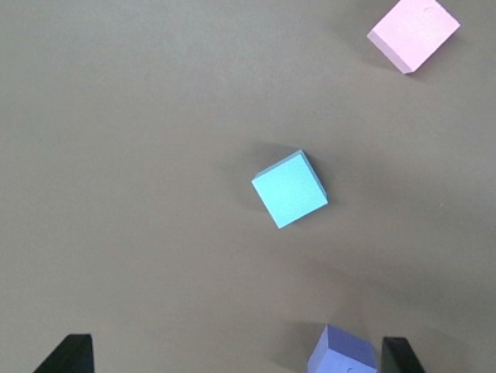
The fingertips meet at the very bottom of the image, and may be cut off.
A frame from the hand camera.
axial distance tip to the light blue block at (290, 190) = 360 mm.
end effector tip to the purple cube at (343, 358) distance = 418 mm.
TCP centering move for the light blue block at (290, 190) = 34 mm to the right; 20 mm up.
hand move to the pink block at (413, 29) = 155 mm to the right; 182 mm up; 338 mm forward.
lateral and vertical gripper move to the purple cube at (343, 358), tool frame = 95 mm to the right; 171 mm down.
